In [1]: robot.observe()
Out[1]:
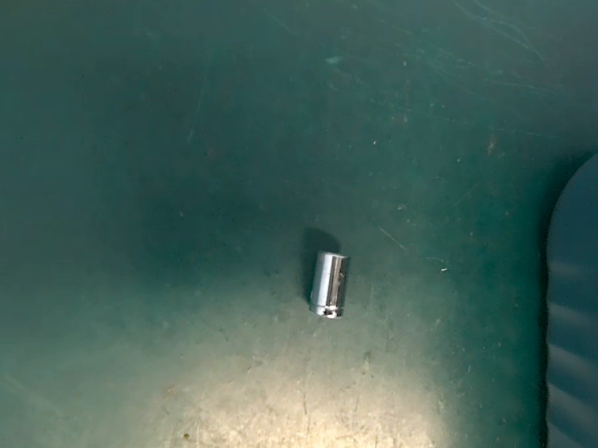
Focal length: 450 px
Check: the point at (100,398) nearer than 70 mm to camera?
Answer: nope
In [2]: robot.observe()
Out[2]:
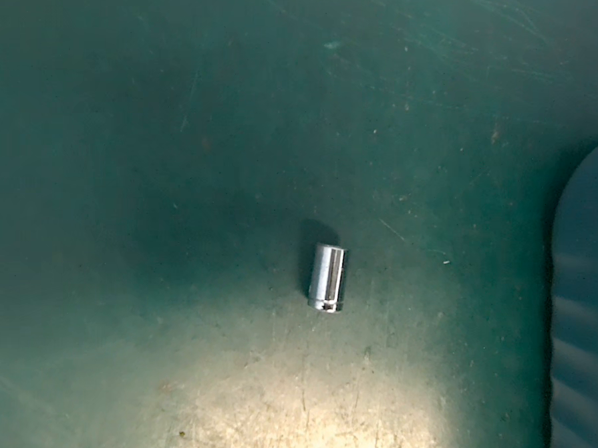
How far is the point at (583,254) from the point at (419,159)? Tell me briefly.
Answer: ~63 mm
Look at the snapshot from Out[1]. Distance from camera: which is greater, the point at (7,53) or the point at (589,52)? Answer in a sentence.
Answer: The point at (589,52) sits farther back.
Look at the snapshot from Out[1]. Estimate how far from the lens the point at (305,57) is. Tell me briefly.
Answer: Close to 155 mm.
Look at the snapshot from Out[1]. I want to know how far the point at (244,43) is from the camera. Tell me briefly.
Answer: 151 mm, roughly.
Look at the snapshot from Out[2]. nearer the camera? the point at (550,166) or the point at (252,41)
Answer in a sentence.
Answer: The point at (252,41) is in front.
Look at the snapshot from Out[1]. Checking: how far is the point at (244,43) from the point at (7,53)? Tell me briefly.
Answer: Close to 73 mm.
